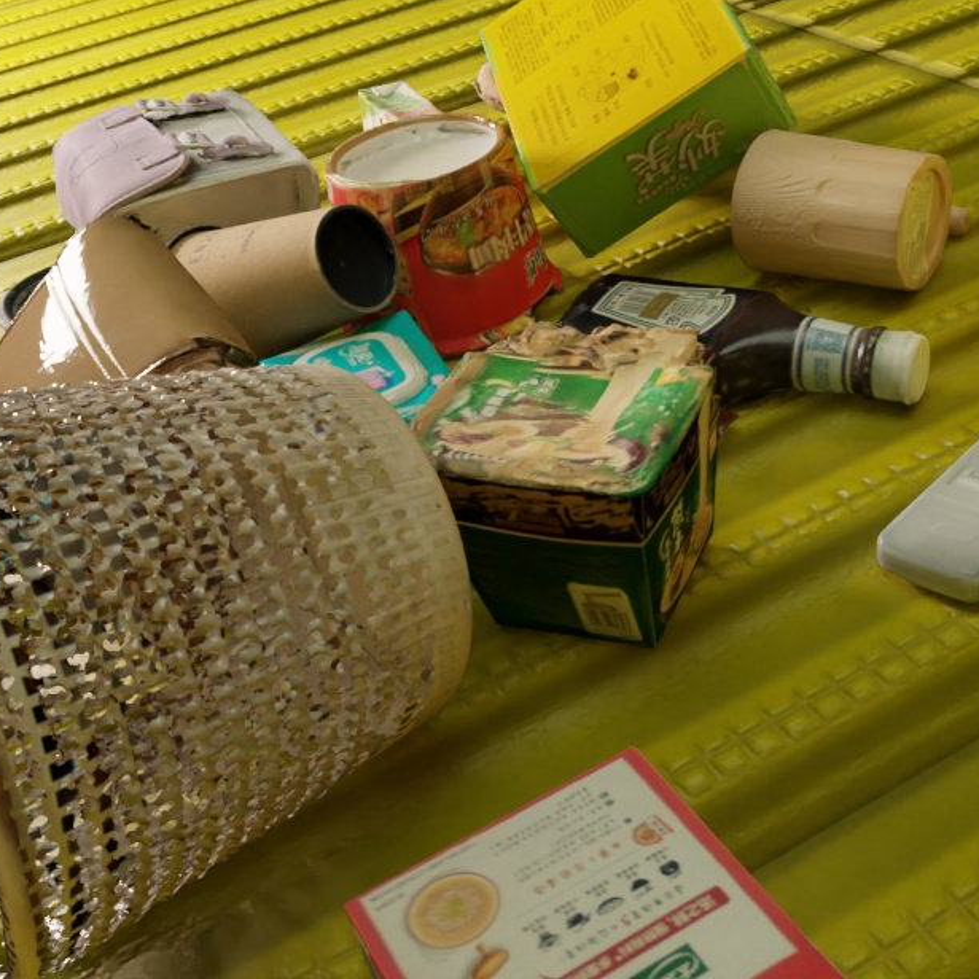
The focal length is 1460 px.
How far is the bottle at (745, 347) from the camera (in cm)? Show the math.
Opposite edges: (559, 321), (929, 364)
Actual size parallel to the image plane ≈ 19.7 cm
Apparent size = √((929 - 559)² + (364 - 321)²) = 372 px
Distance = focal length · actual size / apparent size = 1460 · 19.7 / 372 = 77.3 cm
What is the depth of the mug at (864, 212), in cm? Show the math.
Opposite edges: (731, 192), (969, 225)
Actual size parallel to the image plane ≈ 14.2 cm
Apparent size = √((969 - 731)² + (225 - 192)²) = 240 px
Distance = focal length · actual size / apparent size = 1460 · 14.2 / 240 = 86.4 cm
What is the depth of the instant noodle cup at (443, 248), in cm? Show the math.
Opposite edges: (353, 135), (492, 340)
Actual size parallel to the image plane ≈ 14.9 cm
Apparent size = √((492 - 353)² + (340 - 135)²) = 248 px
Distance = focal length · actual size / apparent size = 1460 · 14.9 / 248 = 87.7 cm
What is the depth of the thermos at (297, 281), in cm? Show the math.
Opposite edges: (198, 284), (396, 249)
Actual size parallel to the image plane ≈ 11.4 cm
Apparent size = √((396 - 198)² + (284 - 249)²) = 201 px
Distance = focal length · actual size / apparent size = 1460 · 11.4 / 201 = 82.8 cm
